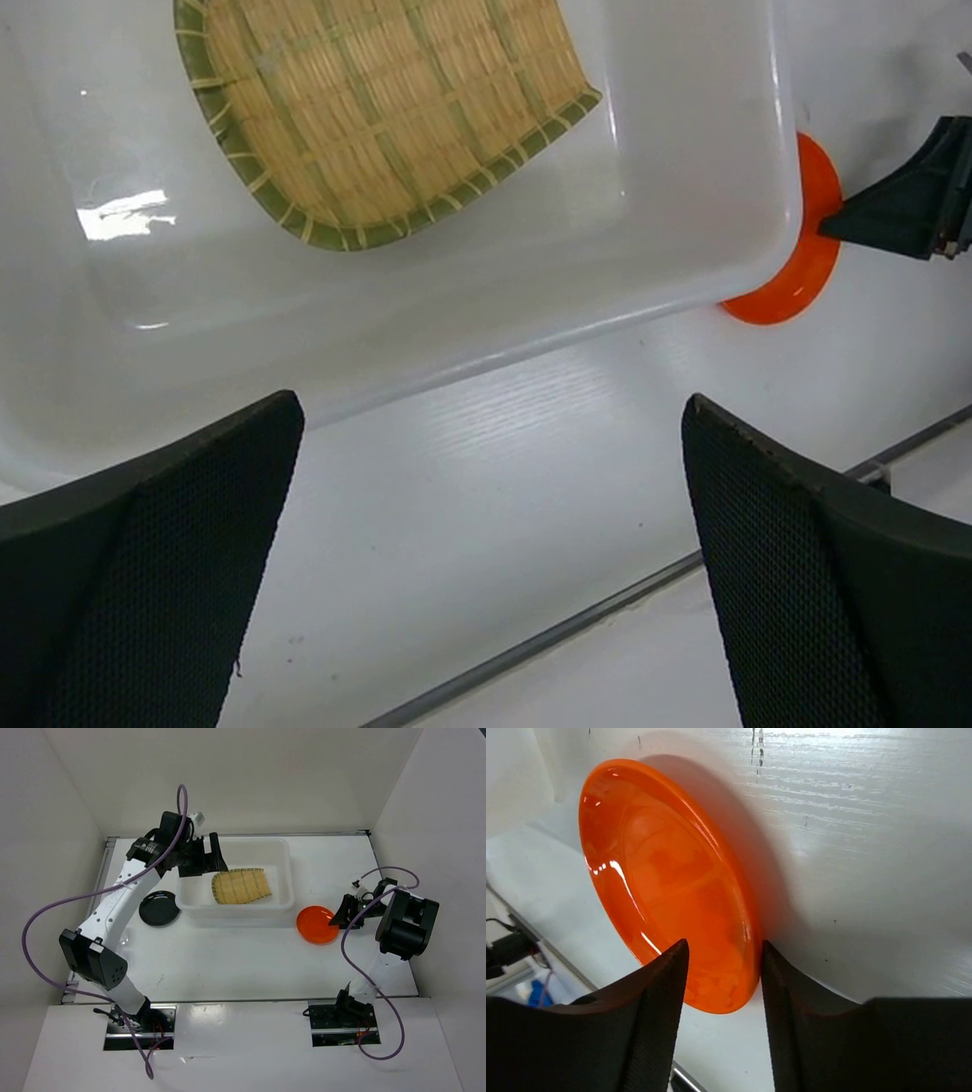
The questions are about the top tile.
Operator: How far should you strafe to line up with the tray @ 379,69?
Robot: Left 7.0 cm
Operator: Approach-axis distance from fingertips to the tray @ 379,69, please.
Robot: 25.9 cm
